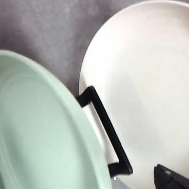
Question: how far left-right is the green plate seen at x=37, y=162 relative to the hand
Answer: Left by 3.6 cm.

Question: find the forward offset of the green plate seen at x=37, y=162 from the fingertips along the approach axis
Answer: 10.2 cm.

